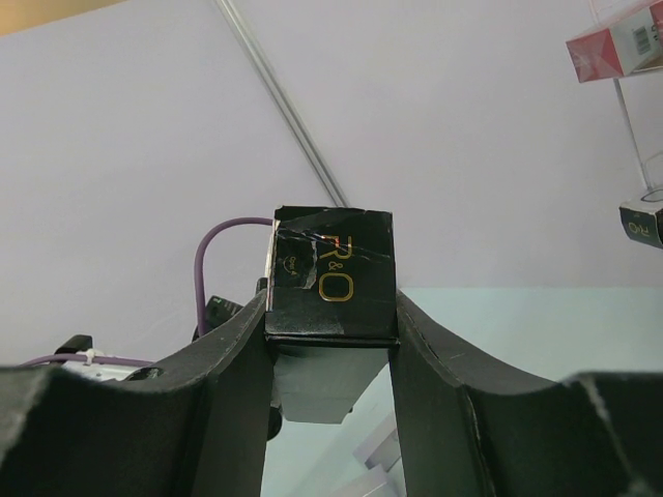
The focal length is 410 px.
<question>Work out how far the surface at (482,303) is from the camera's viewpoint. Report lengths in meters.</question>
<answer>0.882</answer>
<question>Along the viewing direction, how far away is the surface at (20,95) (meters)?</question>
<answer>0.742</answer>
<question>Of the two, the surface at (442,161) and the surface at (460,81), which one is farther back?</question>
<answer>surface at (442,161)</answer>
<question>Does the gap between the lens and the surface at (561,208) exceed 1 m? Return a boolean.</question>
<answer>False</answer>
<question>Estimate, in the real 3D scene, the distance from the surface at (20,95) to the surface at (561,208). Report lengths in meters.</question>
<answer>1.001</answer>
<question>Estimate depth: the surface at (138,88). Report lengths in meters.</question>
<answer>0.855</answer>
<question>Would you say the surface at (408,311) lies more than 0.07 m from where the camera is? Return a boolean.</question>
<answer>True</answer>
